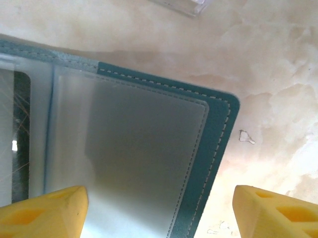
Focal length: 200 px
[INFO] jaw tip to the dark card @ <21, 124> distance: 0.067 m.
